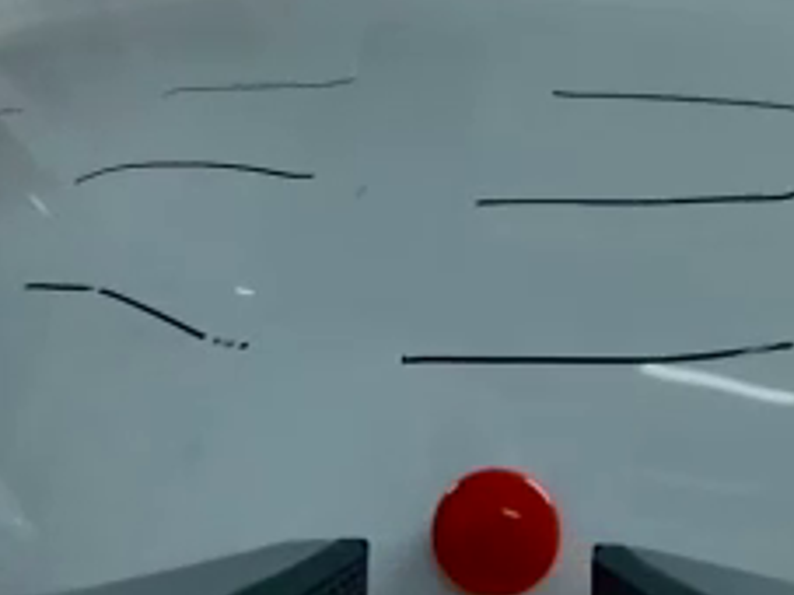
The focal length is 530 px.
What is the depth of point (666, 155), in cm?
16.9
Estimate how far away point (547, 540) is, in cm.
11.5
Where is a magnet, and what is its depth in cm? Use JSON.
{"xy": [491, 533], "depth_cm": 11.4}
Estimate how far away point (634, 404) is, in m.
0.134
